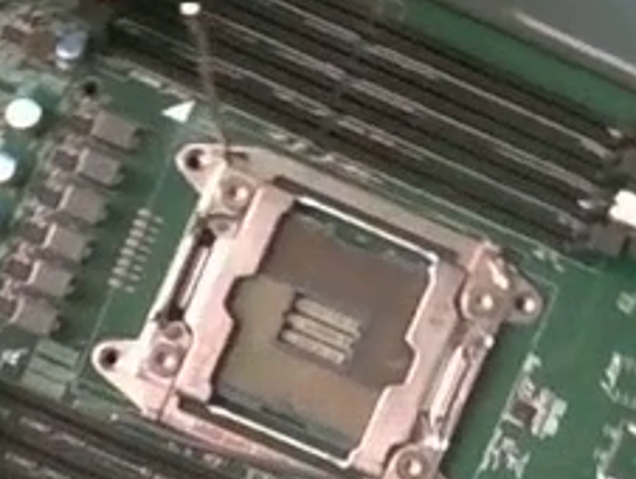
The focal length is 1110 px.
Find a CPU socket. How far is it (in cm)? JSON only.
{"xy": [319, 336], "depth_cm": 29.2}
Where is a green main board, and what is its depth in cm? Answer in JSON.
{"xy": [626, 415], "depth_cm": 29.6}
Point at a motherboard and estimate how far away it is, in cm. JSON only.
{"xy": [201, 336], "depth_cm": 28.6}
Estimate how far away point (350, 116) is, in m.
0.291
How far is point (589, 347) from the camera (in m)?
0.295
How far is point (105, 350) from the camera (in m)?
0.293
